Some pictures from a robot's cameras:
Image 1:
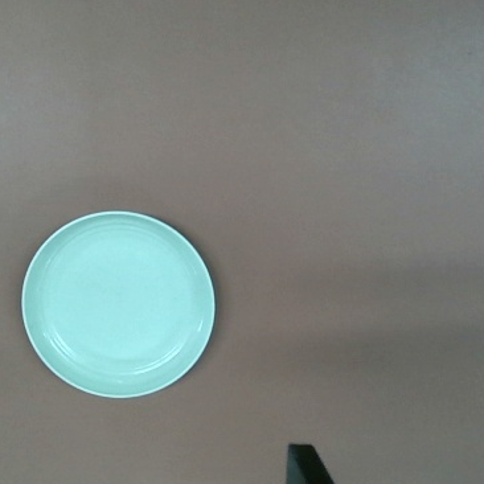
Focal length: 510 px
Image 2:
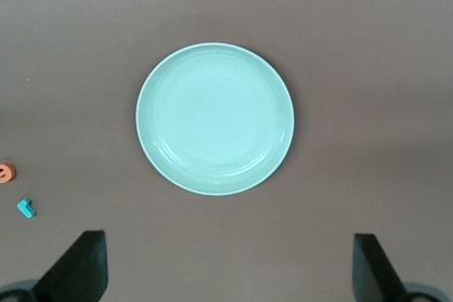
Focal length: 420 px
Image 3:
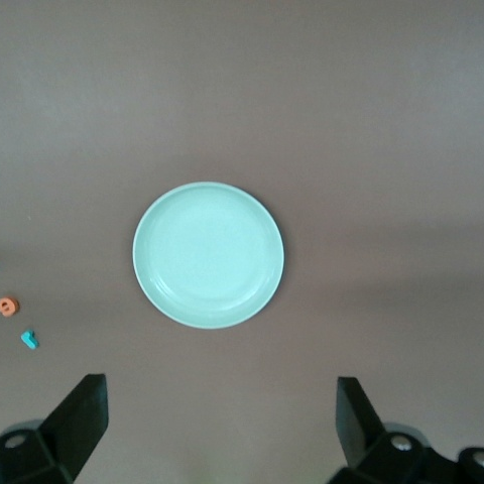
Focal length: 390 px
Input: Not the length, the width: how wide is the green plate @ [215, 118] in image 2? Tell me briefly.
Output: I'd say 20.1cm.
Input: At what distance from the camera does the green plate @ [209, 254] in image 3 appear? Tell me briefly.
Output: Depth: 53.2cm.
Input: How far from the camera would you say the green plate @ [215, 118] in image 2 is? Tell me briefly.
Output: That's 54.6cm.
